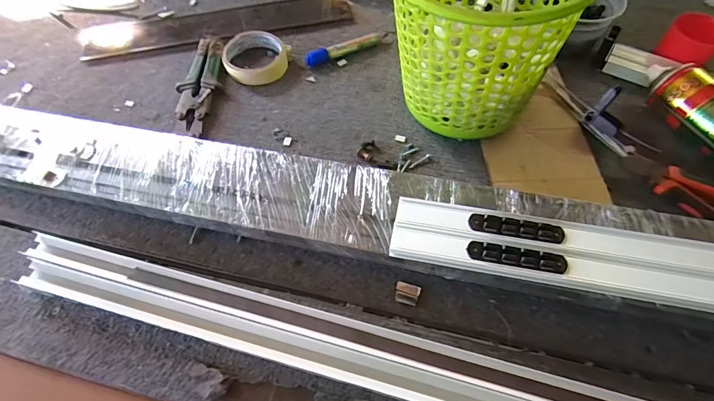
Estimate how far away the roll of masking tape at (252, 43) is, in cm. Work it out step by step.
Edge pixels: (221, 59), (288, 59)
Actual span parallel to the image plane ≈ 9.5 cm
Apparent span = 288 - 221 = 67 px
Focal length ≈ 400 px
Distance = focal length × actual span / apparent span = 400 × 9.5 / 67 = 56.7 cm
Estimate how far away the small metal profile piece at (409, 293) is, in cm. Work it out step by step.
Edge pixels: (394, 289), (419, 296)
Actual span parallel to the image plane ≈ 2.6 cm
Apparent span = √((419 - 394)² + (296 - 289)²) = 26 px
Distance = focal length × actual span / apparent span = 400 × 2.6 / 26 = 40.0 cm
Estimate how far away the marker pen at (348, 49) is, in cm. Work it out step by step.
Edge pixels: (305, 64), (384, 34)
Actual span parallel to the image plane ≈ 12.2 cm
Apparent span = √((384 - 305)² + (64 - 34)²) = 85 px
Distance = focal length × actual span / apparent span = 400 × 12.2 / 85 = 57.4 cm
